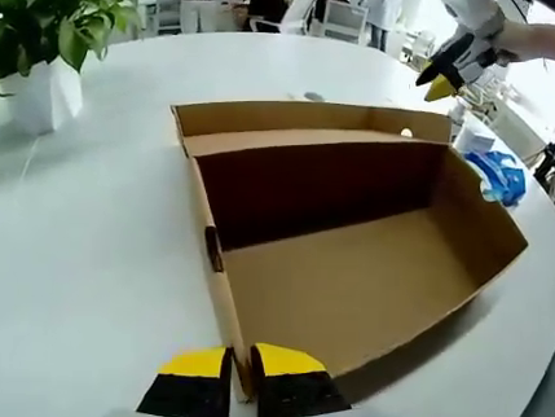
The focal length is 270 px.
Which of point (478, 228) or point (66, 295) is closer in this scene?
point (66, 295)

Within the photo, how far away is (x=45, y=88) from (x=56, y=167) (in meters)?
0.134

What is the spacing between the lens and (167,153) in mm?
317

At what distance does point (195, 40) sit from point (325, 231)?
76.2cm

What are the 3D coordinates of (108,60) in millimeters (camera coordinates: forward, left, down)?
(568, 449, -423)

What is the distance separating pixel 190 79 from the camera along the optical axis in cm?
48.0

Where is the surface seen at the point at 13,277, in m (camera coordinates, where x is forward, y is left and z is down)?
(0.168, 0.257, 0.065)

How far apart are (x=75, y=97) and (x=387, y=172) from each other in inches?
19.11

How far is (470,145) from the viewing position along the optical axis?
17.00 inches

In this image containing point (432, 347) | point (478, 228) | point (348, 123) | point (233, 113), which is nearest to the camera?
point (432, 347)

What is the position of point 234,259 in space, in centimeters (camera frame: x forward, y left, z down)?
(22.9, 3.6, 4.4)

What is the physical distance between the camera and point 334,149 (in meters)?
0.212

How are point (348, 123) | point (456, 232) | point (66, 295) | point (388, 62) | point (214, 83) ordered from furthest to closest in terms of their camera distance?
point (388, 62)
point (214, 83)
point (348, 123)
point (456, 232)
point (66, 295)

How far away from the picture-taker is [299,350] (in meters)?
0.182

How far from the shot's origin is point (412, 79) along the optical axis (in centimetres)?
78.8

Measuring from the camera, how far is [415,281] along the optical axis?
0.761ft

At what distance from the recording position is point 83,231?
0.728 ft

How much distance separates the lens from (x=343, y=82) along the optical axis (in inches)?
23.07

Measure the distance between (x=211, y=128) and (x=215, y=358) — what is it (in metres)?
0.280

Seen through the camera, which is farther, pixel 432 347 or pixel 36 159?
pixel 36 159

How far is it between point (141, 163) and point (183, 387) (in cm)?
28.6

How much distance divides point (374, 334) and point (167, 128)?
1.165 feet
